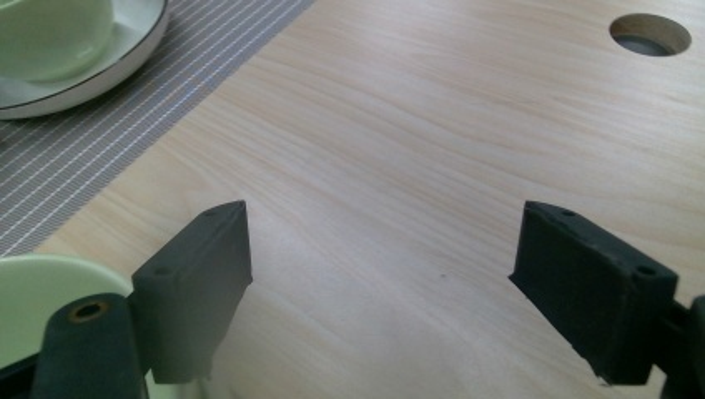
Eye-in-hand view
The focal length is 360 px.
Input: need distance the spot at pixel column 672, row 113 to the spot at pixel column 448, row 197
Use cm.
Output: Just about 14.8 centimetres.
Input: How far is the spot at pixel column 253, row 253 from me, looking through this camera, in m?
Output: 0.190 metres or so.
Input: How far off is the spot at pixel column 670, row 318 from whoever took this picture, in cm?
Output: The spot at pixel column 670, row 318 sits about 6.3 centimetres away.
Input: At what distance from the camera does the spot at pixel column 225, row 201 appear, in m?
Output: Around 0.209 metres.
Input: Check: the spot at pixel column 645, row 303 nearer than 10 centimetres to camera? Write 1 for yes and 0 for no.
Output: 1
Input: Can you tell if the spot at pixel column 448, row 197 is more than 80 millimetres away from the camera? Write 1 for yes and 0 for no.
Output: 1
